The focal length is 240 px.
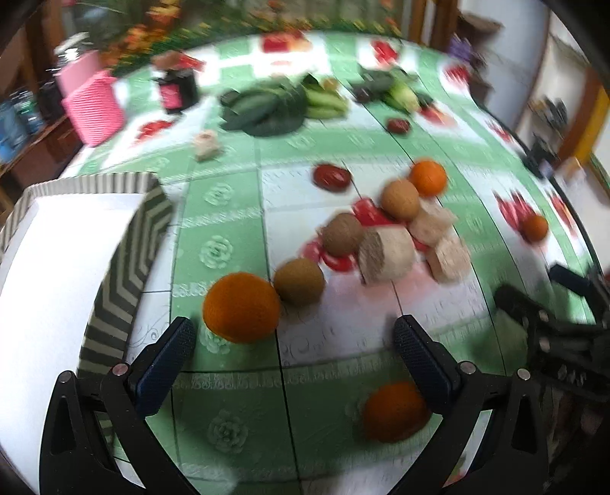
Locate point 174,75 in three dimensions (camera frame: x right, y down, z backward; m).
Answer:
(-0.153, -0.223, -0.210)

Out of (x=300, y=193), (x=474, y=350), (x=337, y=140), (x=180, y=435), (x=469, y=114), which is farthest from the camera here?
(x=469, y=114)

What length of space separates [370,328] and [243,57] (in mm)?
446

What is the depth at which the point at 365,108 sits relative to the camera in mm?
246

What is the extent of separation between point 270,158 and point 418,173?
0.379 ft

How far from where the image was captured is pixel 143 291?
12.1 cm

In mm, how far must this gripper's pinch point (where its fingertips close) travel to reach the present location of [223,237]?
61

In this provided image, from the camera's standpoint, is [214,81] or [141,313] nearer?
[141,313]

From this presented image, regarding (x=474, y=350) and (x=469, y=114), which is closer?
(x=474, y=350)

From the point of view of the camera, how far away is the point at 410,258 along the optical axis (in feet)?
0.344

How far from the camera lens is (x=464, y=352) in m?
0.100

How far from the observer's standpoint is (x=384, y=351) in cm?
10.5

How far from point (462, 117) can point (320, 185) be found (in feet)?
1.128

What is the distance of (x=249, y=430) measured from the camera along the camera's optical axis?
0.085m

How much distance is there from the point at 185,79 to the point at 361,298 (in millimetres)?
315

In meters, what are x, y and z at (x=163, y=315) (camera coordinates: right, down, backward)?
(-0.073, 0.037, -0.114)

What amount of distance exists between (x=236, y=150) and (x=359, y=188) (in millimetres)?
110

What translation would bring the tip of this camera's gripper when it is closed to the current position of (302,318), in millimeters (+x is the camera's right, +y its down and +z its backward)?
(5, 0, 15)

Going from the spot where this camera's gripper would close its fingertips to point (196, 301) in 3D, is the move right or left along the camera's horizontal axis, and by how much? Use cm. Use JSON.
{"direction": "left", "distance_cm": 5.3}

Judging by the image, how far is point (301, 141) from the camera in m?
0.196

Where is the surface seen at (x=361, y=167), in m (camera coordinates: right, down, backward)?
(0.055, -0.067, -0.177)

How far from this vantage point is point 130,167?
0.620 ft

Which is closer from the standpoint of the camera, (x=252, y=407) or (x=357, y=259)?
(x=252, y=407)

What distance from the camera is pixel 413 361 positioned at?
8.3 centimetres

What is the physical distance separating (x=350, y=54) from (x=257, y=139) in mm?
317

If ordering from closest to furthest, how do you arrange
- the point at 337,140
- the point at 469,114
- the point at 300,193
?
the point at 300,193 < the point at 337,140 < the point at 469,114

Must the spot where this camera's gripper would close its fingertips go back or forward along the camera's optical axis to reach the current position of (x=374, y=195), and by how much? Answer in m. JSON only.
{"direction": "forward", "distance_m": 0.029}
